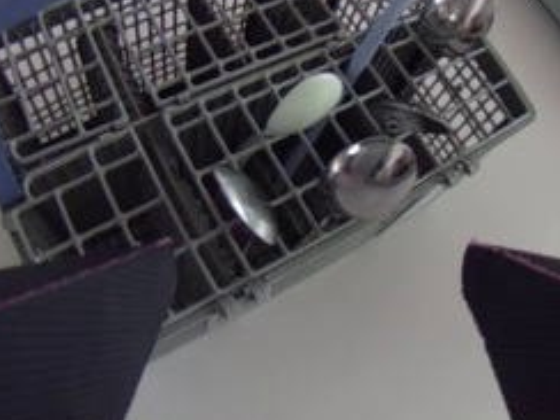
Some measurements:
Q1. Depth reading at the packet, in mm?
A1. not in this picture

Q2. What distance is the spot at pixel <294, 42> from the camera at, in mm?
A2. 213

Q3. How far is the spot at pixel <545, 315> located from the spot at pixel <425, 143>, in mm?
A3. 136

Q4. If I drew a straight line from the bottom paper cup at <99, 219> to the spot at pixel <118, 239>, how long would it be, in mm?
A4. bottom paper cup not visible

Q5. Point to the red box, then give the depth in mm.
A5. not in frame

